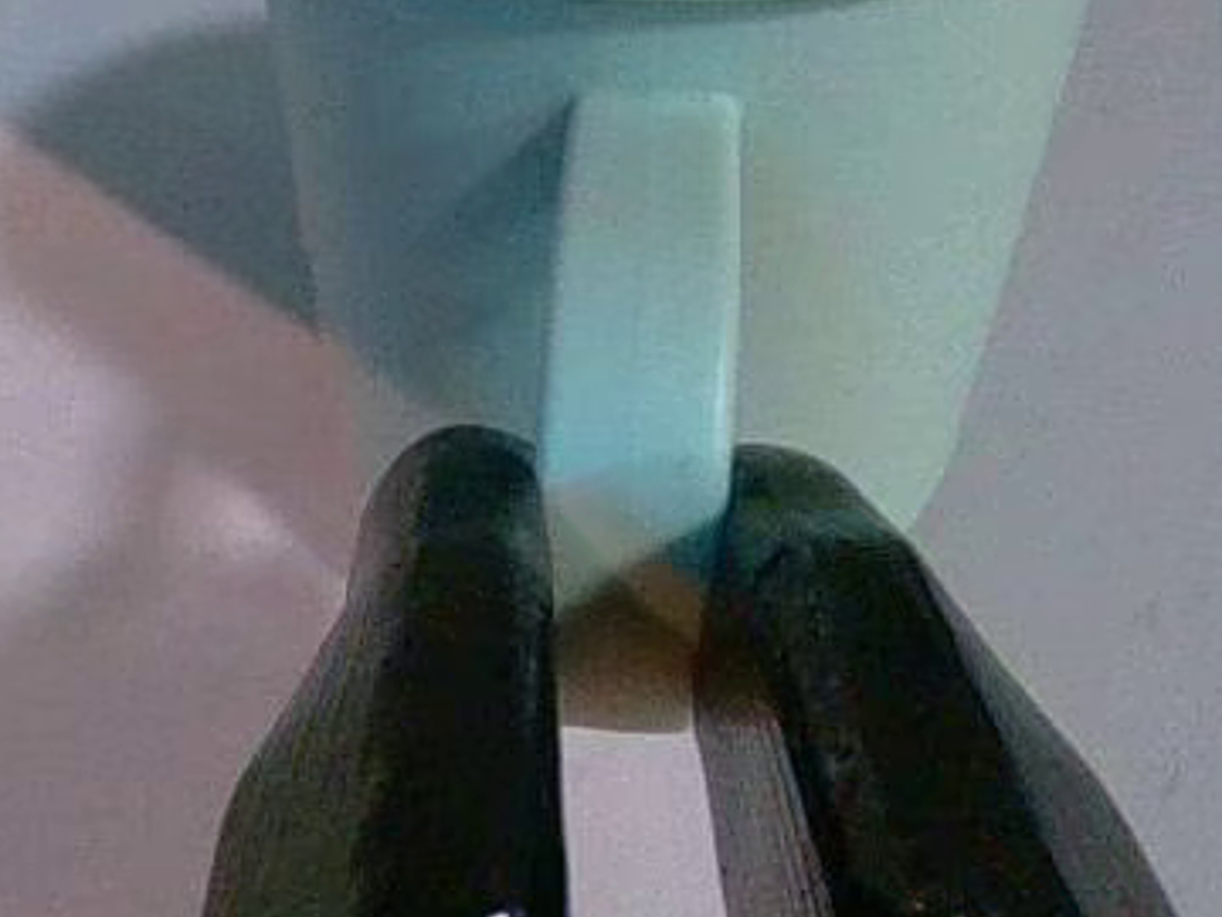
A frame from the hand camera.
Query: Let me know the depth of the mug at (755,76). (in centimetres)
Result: 10.0 cm or so.
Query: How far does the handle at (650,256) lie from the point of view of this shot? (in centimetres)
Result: It's 9.1 cm away.
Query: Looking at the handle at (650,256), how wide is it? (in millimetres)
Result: I'd estimate 12 mm.
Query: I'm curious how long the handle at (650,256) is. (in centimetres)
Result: About 3.5 cm, I think.
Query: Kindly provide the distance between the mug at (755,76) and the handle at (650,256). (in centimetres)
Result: ~1.9 cm
